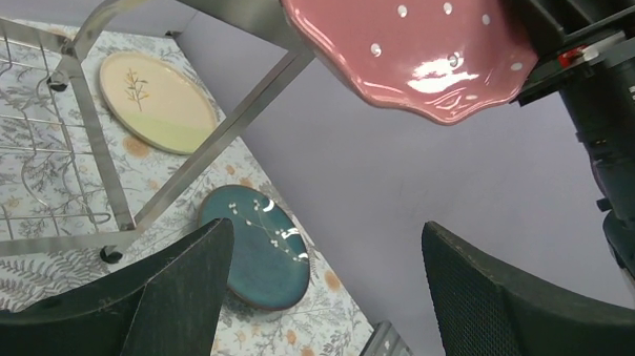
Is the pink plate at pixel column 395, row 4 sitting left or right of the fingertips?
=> Right
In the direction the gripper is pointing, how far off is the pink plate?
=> 0.133 m
